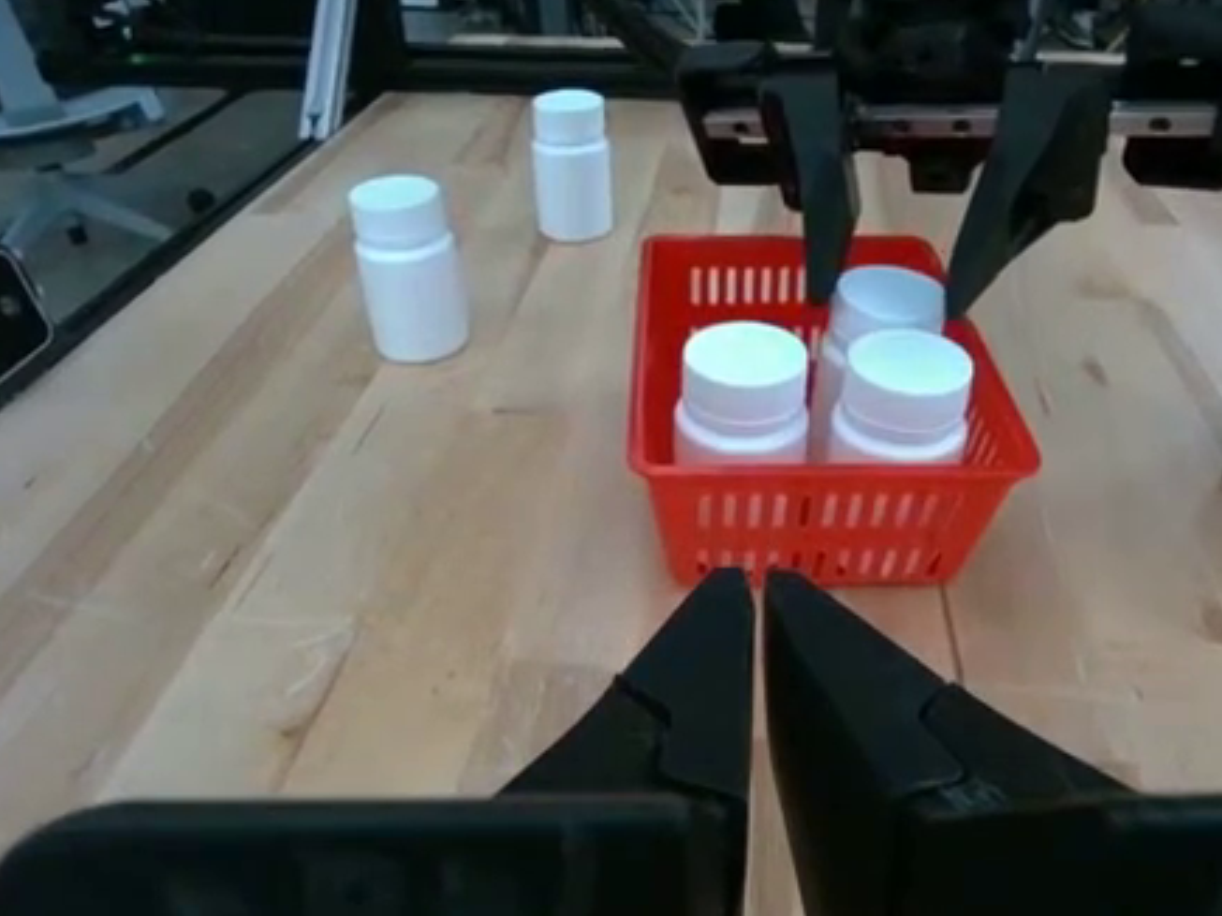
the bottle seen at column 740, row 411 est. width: 3.3 centimetres
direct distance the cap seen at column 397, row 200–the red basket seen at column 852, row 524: 22.3 centimetres
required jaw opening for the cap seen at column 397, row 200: 3.4 centimetres
